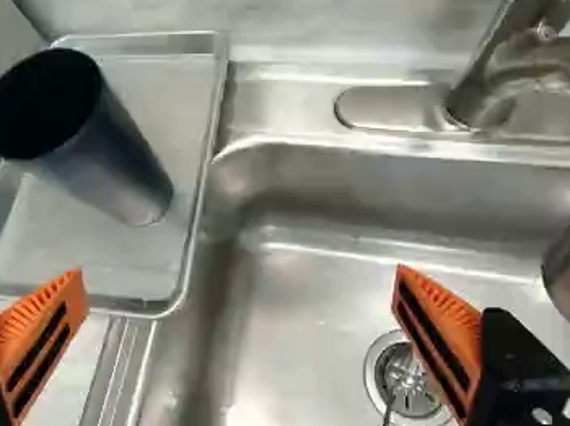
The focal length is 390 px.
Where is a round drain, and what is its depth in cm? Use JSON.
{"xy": [394, 374], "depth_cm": 47.7}
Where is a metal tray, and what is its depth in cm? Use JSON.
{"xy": [33, 231], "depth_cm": 40.9}
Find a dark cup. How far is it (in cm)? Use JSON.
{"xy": [54, 121], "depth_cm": 31.2}
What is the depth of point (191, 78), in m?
0.456
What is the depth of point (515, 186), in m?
0.390
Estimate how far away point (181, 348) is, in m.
0.353
